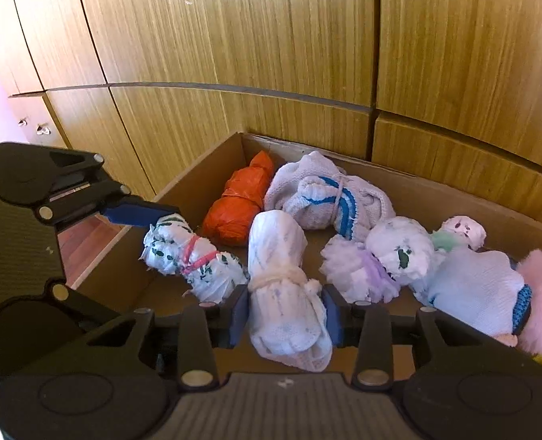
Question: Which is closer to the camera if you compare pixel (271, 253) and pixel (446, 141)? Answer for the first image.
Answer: Pixel (271, 253)

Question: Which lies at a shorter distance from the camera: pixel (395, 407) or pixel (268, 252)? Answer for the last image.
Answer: Pixel (395, 407)

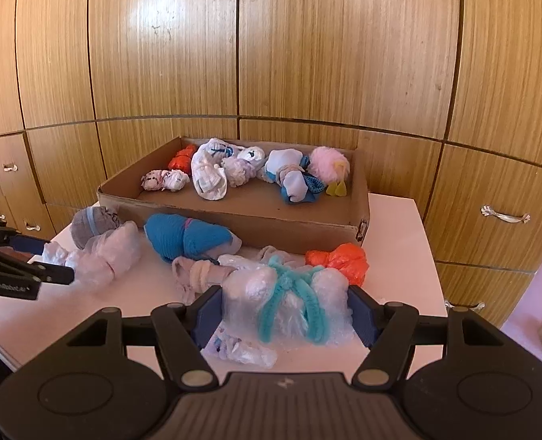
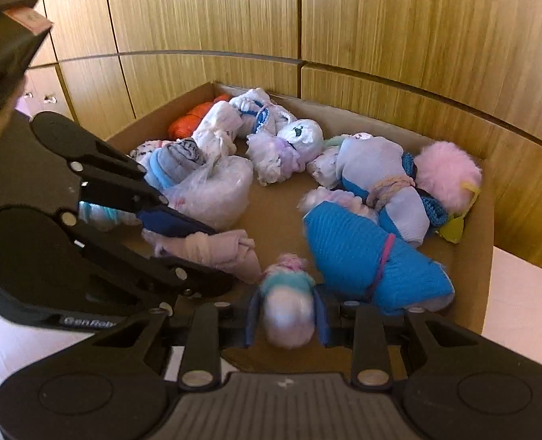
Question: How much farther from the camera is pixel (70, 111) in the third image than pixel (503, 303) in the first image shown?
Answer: 18.8 inches

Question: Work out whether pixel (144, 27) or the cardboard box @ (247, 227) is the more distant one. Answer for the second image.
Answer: Pixel (144, 27)

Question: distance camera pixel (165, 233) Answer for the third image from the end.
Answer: ~6.8 inches

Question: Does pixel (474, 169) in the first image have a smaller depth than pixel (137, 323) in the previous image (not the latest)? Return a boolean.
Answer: False

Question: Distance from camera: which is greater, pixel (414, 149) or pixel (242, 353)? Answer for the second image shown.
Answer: Pixel (414, 149)

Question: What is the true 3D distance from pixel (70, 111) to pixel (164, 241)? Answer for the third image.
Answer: ~27.0 inches

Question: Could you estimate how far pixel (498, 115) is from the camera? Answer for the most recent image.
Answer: ~6.8 inches

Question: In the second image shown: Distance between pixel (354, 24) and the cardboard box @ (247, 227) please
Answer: ~11.7 inches

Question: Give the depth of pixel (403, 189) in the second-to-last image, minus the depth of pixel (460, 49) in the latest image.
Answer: 10.2 inches

